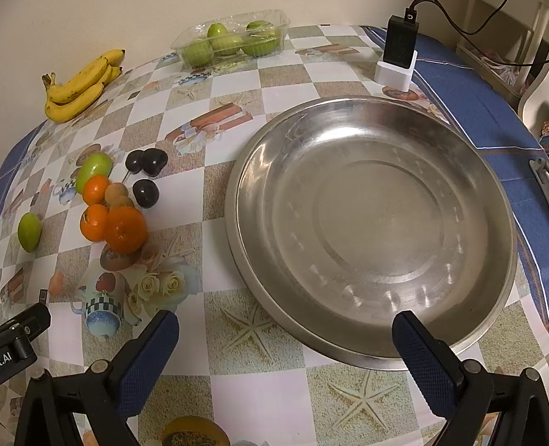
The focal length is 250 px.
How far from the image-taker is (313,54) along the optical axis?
13.06 inches

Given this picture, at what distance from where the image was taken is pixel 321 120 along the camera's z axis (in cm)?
22.8

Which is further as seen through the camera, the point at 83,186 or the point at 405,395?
the point at 83,186

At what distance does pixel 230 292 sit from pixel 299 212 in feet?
0.269

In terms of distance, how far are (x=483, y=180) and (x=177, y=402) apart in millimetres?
312

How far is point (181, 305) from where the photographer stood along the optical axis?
0.175m

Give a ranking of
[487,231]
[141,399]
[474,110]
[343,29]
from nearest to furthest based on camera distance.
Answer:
1. [141,399]
2. [487,231]
3. [474,110]
4. [343,29]

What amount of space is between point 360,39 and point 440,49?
19.1 cm

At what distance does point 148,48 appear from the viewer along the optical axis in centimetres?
40.2

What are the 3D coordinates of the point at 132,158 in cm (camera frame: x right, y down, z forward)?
(-15.1, -7.1, 23.4)

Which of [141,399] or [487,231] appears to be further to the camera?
[487,231]

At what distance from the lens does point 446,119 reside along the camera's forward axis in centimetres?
24.0

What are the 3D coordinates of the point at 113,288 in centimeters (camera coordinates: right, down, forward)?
(-14.3, 5.5, 18.5)

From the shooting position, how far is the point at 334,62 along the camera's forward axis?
316mm

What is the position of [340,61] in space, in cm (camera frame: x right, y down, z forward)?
(9.6, -24.7, 31.7)

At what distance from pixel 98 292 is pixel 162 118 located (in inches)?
8.94

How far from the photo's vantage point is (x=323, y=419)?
12.3 centimetres

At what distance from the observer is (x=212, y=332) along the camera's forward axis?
163 mm

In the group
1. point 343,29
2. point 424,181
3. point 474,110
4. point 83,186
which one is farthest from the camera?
point 343,29

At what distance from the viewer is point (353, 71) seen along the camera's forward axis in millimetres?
300

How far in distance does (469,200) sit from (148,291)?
0.958 feet

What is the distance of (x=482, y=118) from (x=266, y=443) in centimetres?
43.5
